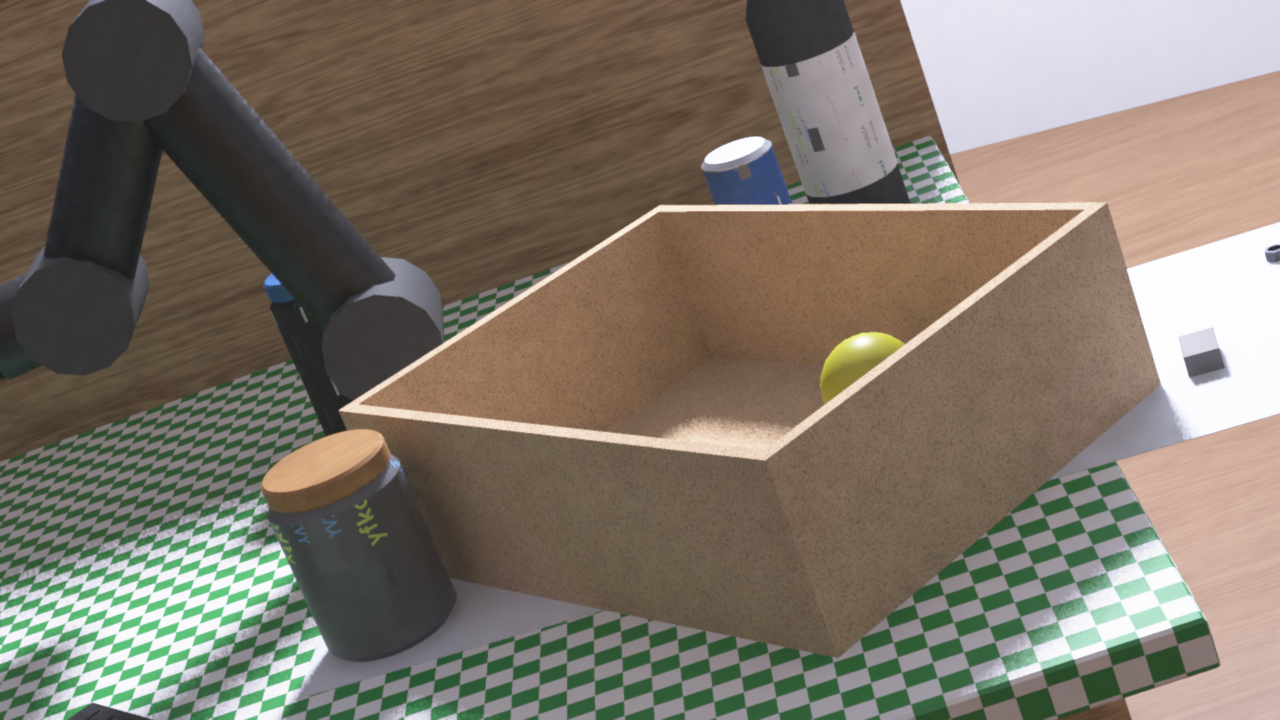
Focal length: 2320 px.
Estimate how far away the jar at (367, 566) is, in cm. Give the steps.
Physical span ≈ 14.1 cm
Endpoints: (312, 442), (405, 650)
Span in pixels = √((405 - 312)² + (650 - 442)²) = 228 px
Distance = focal length · physical span / span in pixels = 2320 · 14.1 / 228 = 143.5 cm
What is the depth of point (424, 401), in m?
1.514
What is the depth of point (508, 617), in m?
1.403
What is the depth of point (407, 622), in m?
1.401
